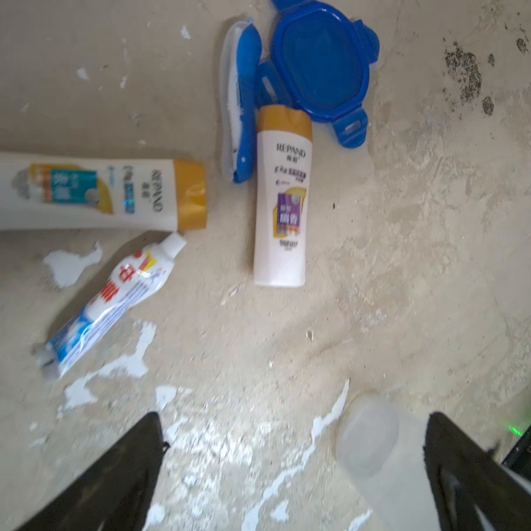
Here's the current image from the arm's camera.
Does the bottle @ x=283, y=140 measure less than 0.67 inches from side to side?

no

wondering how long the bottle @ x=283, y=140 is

I make the bottle @ x=283, y=140 about 4.7 inches.

